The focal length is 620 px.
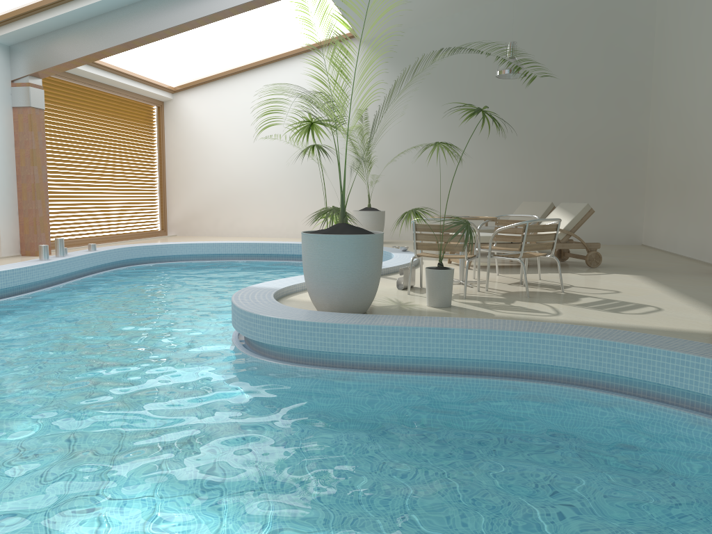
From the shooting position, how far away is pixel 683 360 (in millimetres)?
3431

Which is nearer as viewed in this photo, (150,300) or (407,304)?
(407,304)

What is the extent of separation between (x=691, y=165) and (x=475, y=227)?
5.72 m

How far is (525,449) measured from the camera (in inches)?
115

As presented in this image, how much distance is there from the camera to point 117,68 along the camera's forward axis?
11461mm

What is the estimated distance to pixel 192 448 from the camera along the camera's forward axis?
291cm

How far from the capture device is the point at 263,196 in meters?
13.7

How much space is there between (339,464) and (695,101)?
30.4ft

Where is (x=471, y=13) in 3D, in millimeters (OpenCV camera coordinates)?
(2315, -5098, 12404)

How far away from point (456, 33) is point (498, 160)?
271cm

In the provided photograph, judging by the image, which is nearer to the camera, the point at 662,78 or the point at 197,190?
the point at 662,78

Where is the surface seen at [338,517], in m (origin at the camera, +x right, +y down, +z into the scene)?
(-0.06, 0.93, 2.30)

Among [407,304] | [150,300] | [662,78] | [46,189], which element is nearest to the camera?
[407,304]

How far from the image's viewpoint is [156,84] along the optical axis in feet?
42.1

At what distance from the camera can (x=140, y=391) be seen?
3.76 meters

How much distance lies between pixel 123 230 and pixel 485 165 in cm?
763

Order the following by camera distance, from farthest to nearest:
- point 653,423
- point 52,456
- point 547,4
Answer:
point 547,4, point 653,423, point 52,456

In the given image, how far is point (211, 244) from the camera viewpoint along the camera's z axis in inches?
438

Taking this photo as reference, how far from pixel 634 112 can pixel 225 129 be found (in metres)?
8.48

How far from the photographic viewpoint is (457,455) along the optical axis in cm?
286

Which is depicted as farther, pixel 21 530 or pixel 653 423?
pixel 653 423

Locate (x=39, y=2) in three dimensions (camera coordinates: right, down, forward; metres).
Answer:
(-4.24, -3.54, 8.25)

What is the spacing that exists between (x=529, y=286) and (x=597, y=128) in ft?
23.2
